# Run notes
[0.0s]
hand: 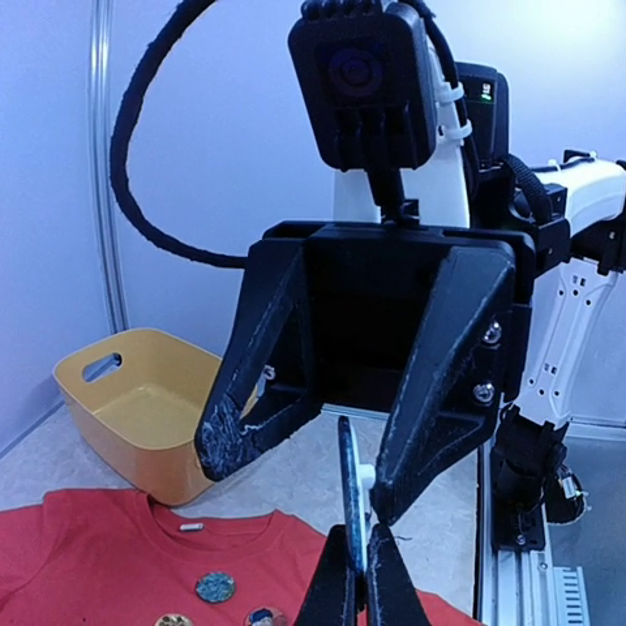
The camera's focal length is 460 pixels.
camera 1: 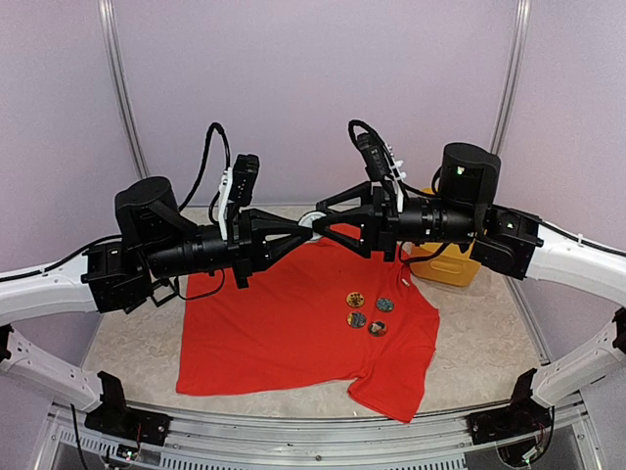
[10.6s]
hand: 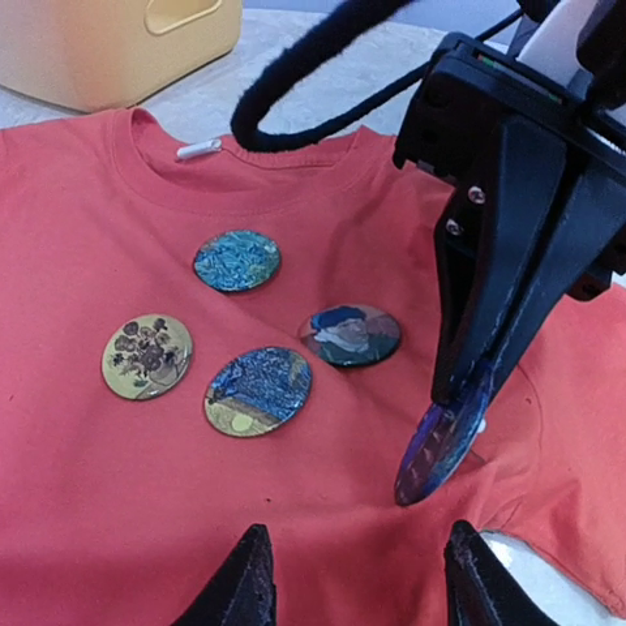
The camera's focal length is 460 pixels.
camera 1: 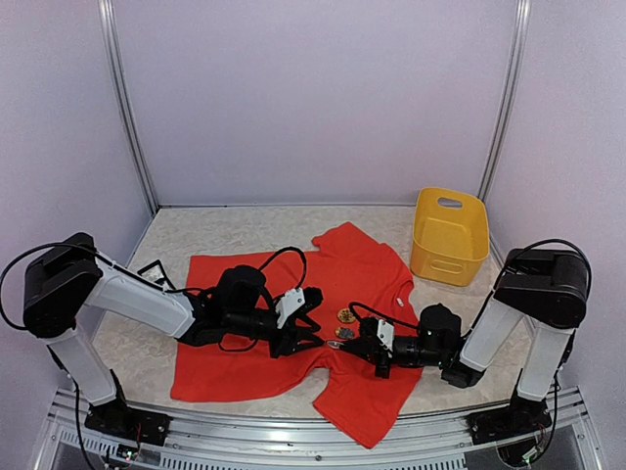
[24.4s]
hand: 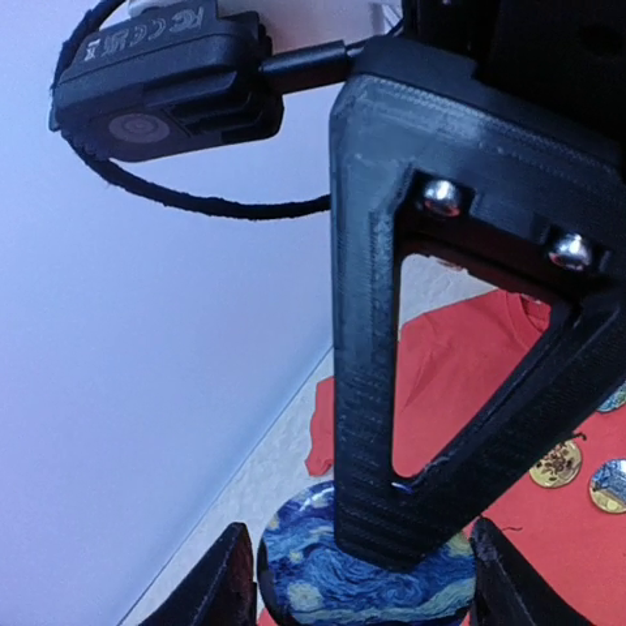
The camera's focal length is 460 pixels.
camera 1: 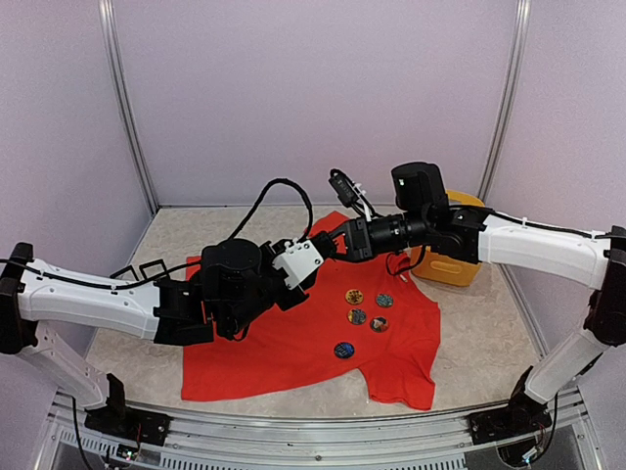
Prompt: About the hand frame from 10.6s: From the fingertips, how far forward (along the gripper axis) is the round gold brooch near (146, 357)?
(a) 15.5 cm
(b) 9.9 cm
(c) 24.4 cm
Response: b

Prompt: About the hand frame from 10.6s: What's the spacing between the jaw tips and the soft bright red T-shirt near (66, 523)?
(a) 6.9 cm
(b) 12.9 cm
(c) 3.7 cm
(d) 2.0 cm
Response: b

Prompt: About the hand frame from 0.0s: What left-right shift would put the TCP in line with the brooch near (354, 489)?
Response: Left by 0.1 cm

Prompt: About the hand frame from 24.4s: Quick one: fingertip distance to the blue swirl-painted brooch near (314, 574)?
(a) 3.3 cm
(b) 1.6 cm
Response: b

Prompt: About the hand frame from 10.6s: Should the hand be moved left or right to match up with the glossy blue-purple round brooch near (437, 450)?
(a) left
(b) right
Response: b

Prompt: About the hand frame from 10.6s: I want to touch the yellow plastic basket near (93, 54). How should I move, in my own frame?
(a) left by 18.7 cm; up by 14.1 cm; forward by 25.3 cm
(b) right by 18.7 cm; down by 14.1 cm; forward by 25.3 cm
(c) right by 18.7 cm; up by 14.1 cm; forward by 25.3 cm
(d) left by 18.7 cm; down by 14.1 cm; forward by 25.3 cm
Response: a

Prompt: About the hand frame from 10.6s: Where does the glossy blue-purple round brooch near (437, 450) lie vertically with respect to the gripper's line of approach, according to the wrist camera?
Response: Up by 0.8 cm

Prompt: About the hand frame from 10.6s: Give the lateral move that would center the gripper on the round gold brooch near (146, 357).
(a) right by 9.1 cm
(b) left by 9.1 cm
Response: b

